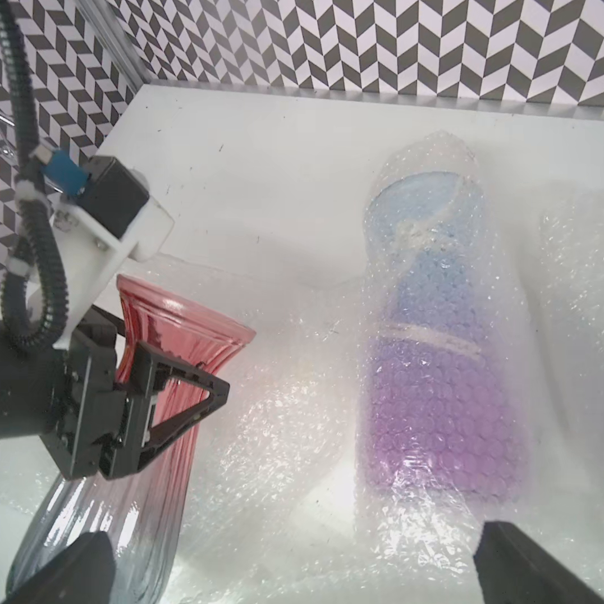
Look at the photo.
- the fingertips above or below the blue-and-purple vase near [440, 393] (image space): below
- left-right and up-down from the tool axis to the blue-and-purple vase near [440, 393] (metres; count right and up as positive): [0.113, -0.051]
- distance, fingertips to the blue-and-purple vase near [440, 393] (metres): 0.183
